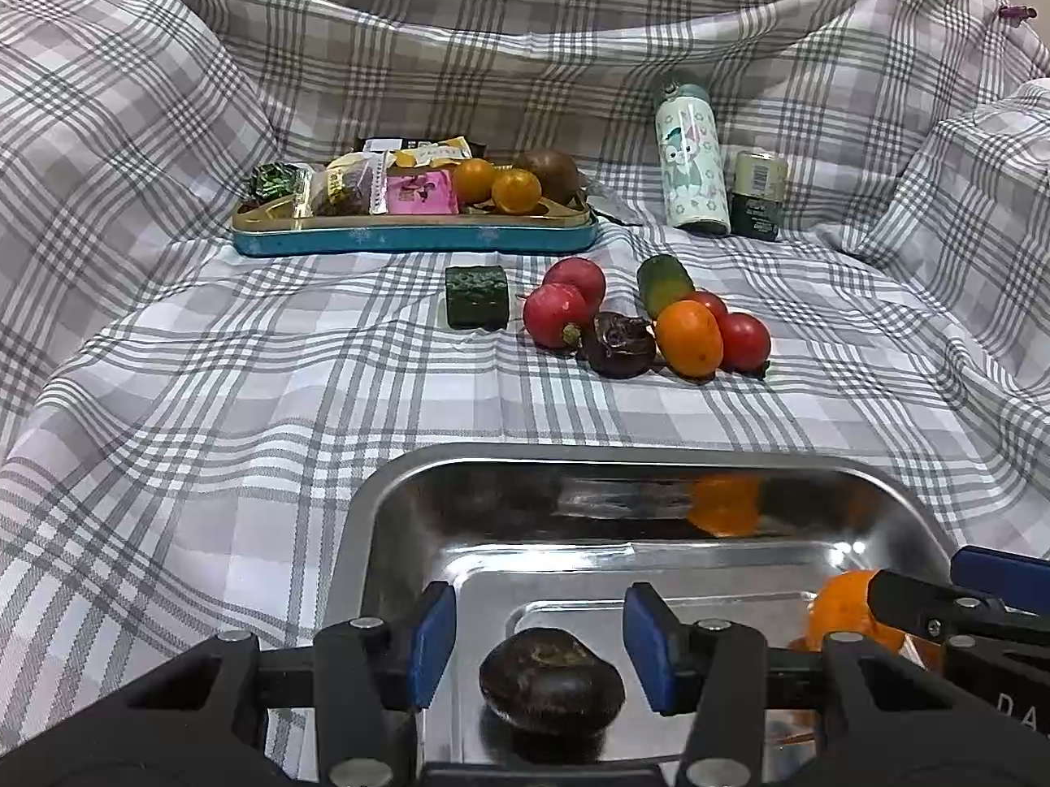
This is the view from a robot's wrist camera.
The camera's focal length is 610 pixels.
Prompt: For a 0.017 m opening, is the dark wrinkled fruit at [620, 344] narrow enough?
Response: no

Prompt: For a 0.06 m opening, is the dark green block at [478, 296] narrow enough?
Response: yes

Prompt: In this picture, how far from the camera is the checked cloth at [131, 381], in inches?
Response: 10.8 in

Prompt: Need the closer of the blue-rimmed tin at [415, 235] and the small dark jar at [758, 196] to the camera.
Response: the blue-rimmed tin

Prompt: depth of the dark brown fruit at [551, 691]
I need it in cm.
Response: 15.0 cm

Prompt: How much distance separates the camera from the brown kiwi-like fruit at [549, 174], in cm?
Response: 47.9 cm

